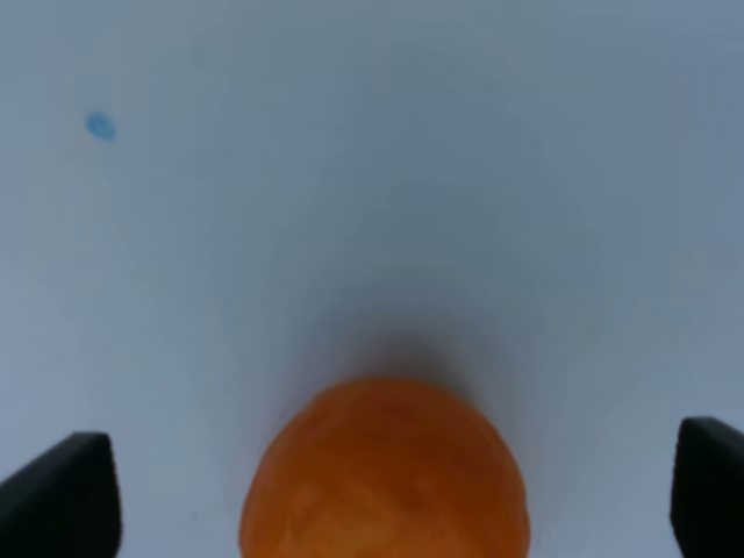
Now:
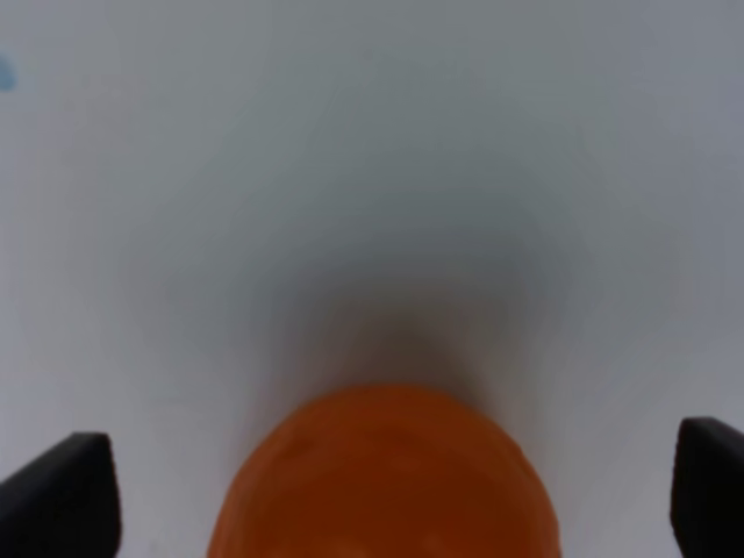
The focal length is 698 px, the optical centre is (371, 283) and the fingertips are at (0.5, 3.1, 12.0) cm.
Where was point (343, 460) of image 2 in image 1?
[353, 427]
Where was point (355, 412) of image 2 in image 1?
[364, 395]
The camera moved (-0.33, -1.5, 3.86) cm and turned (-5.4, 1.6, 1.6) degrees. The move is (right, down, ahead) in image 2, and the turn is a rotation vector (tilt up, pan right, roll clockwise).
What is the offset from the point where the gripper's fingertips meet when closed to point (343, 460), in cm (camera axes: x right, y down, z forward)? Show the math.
Same point in image 1: (353, 427)
Lens distortion: small
Without the rotation = (353, 427) rotated by (5.4, -1.6, -1.6) degrees = (337, 360)
Disparity in y = 360 - 460 = -100 px
Pixels from centre = 360 - 283 = 77 px
Depth = (focal length × move down - pixels from centre × move ahead) / disparity = (698 × (-1.5) - 77 × 3.86) / (-100) = (-1047 - 297.22) / (-100) = -1344.22 / (-100) = 13.4 cm
Right of the camera = (x - centre x) × depth / focal length = (343 - 371) × 13.4 / 698 = -0.5 cm
Down from the camera = (y - centre y) × depth / focal length = (460 - 283) × 13.4 / 698 = 3.4 cm
Offset = (right, down, depth) - fingertips = (-0.5, 3.4, 13.4) - (0.5, 3.1, 12.0) = (-1.0, 0.3, 1.4) cm
Between the fingers? maybe
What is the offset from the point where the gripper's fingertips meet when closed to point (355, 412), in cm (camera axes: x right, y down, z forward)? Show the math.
Same point in image 1: (364, 395)
Lens distortion: small
Without the rotation = (364, 395) rotated by (5.4, -1.6, -1.6) degrees = (347, 329)
Disparity in y = 329 - 412 = -83 px
Pixels from centre = 329 - 283 = 46 px
Depth = (focal length × move down - pixels from centre × move ahead) / disparity = (698 × (-1.5) - 46 × 3.86) / (-83) = (-1047 - 177.56) / (-83) = -1224.56 / (-83) = 14.8 cm
Right of the camera = (x - centre x) × depth / focal length = (355 - 371) × 14.8 / 698 = -0.3 cm
Down from the camera = (y - centre y) × depth / focal length = (412 - 283) × 14.8 / 698 = 2.7 cm
Offset = (right, down, depth) - fingertips = (-0.3, 2.7, 14.8) - (0.5, 3.1, 12.0) = (-0.8, -0.4, 2.8) cm
Between the fingers? no
